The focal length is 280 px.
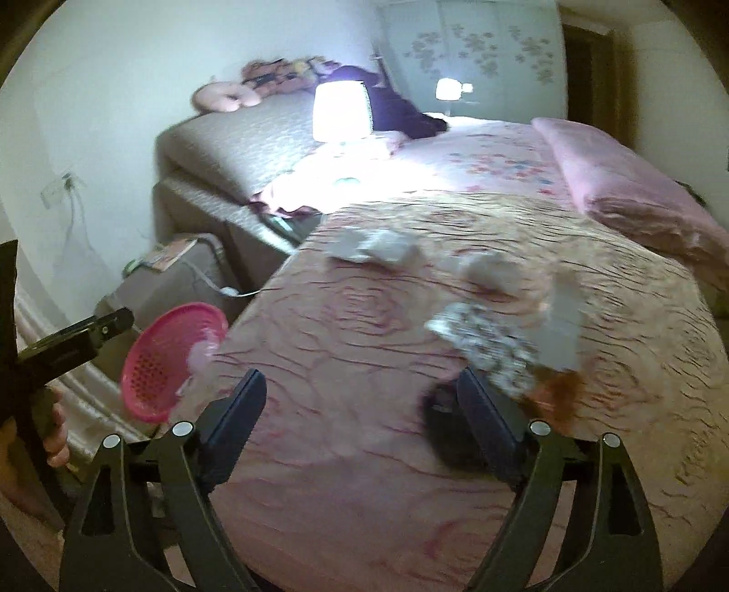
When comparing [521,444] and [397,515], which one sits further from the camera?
[397,515]

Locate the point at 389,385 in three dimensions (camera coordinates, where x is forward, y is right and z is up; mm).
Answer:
(191, 19, -60)

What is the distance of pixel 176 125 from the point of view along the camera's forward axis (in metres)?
0.874

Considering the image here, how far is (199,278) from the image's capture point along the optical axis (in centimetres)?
86.3

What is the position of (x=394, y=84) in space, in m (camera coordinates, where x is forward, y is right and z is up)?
(2.673, 0.401, 2.627)

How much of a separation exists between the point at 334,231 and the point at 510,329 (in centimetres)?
24.0

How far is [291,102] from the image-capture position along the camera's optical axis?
1.194 metres

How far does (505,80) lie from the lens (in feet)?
7.224

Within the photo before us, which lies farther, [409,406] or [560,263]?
[560,263]

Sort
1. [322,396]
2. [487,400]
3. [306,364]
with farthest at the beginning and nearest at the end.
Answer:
[306,364] → [322,396] → [487,400]

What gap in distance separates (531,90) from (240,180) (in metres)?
3.364

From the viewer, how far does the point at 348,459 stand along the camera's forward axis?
0.509 ft

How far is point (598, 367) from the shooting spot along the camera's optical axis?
16.2 centimetres

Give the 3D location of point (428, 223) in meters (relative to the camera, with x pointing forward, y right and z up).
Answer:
(0.336, 0.084, 0.096)

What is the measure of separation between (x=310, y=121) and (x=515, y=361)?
145.3cm

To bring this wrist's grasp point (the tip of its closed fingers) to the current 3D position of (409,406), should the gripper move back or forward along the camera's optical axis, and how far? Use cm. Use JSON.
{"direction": "forward", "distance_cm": 4.7}

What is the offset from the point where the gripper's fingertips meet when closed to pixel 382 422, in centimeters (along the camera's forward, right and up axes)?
(4.2, 1.3, -4.4)

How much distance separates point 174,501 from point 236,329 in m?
0.221

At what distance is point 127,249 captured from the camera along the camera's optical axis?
839 millimetres

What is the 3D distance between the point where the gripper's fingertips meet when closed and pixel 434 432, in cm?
7.3

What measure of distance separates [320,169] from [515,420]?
3.646 ft

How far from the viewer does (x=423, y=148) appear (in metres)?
1.131

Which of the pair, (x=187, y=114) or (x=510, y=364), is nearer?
(x=510, y=364)

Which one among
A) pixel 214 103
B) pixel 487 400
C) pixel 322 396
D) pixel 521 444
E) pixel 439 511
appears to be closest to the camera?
pixel 521 444

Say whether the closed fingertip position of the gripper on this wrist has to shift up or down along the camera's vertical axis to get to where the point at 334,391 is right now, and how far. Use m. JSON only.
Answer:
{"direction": "down", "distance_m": 0.029}

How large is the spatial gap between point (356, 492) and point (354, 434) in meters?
0.040

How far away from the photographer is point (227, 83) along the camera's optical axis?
0.974 metres
